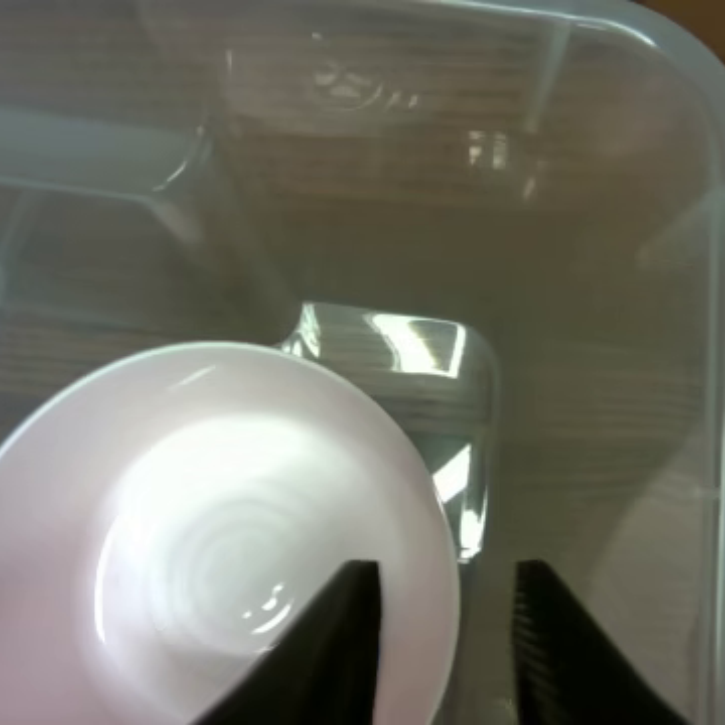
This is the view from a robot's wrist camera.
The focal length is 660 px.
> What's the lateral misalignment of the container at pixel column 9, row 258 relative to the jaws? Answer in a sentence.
It comes to 5.2 in left.
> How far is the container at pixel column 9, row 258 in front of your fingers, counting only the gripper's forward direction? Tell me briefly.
Around 4.7 in to go.
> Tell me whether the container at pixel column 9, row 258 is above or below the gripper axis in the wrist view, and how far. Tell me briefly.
A correction of 0.7 in up.
